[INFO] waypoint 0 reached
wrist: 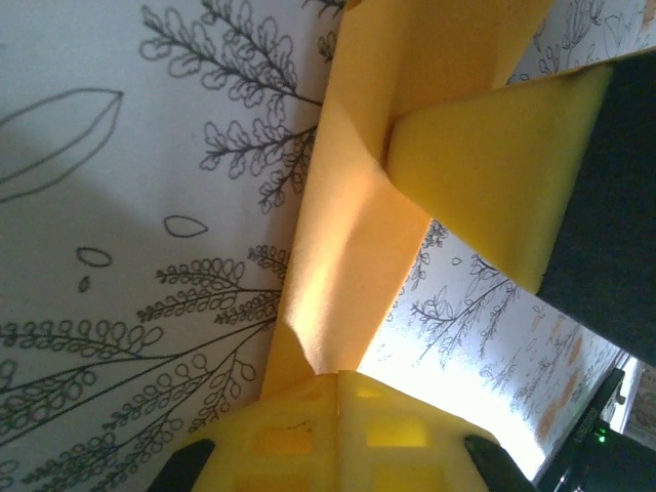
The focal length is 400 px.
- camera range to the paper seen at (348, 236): 9 centimeters
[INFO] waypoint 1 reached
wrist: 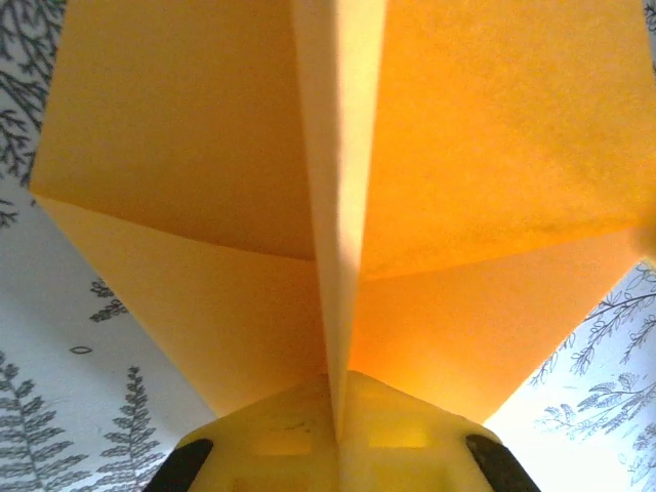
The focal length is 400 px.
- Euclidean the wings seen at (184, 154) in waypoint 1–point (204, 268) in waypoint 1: 2 centimeters
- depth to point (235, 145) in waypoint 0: 6 centimeters
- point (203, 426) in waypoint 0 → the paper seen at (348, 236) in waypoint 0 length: 5 centimeters
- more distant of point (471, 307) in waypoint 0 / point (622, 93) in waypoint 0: point (471, 307) in waypoint 0
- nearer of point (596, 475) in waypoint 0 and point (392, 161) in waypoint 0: point (392, 161) in waypoint 0
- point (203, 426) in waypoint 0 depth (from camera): 7 centimeters
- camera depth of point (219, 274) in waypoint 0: 7 centimeters
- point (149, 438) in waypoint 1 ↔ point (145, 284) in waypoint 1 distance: 4 centimeters
